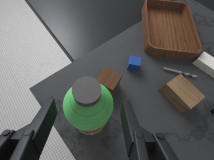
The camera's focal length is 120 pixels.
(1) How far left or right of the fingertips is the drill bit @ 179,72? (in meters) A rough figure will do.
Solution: 0.22 m to the right
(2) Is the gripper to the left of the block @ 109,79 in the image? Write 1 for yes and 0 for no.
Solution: 1
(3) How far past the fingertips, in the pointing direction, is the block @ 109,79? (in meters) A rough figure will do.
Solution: 0.13 m
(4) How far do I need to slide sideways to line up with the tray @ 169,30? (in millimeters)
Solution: 230 mm to the right
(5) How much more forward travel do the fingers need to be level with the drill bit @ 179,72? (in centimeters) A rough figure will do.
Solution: 19 cm
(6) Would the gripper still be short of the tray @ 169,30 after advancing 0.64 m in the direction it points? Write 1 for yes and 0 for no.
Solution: 0
